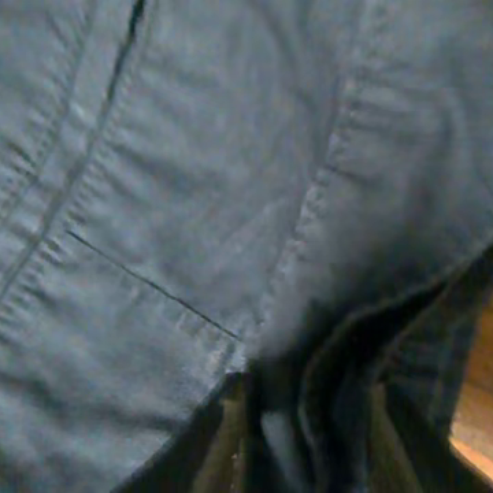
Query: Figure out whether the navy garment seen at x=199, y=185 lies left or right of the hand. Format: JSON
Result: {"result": "left"}
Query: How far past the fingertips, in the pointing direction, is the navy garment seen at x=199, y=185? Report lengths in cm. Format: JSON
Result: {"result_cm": 6.0}
